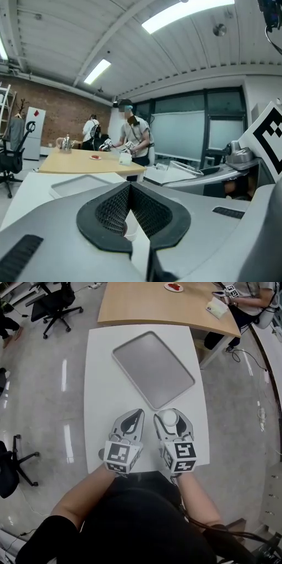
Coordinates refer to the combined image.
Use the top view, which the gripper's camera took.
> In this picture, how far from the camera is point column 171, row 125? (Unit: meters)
2.586
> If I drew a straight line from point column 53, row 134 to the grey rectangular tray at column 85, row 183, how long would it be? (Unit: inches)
130.7
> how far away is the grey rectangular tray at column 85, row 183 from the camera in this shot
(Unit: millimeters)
408
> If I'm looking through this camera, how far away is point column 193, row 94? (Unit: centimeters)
223.6
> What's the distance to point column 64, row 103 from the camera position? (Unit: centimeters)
249.7
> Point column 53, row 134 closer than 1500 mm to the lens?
no
